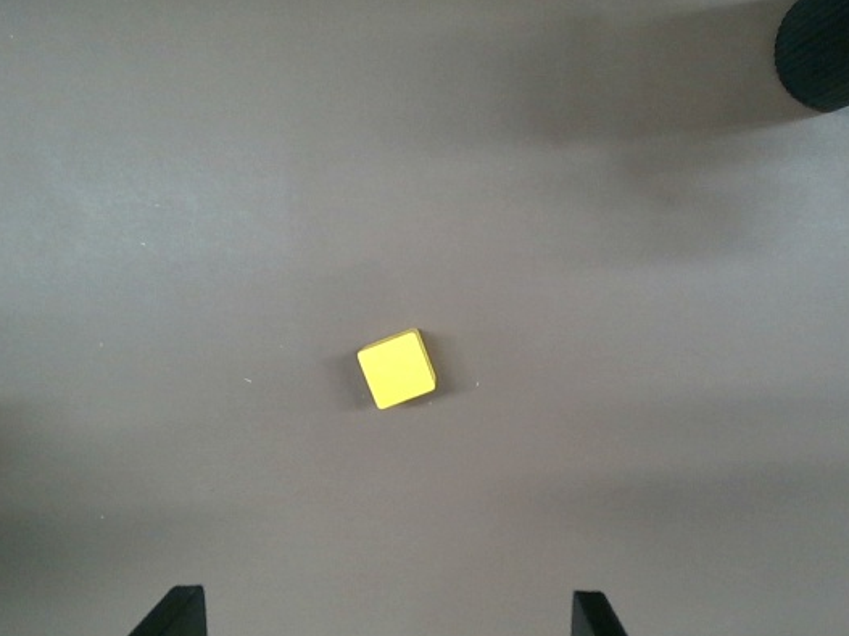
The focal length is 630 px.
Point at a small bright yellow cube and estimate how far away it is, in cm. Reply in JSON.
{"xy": [397, 367], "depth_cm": 48.7}
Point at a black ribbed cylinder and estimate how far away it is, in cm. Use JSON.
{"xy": [848, 45], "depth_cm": 41.5}
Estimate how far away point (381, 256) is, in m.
0.524
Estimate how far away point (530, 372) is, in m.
0.540
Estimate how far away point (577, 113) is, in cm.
50.4
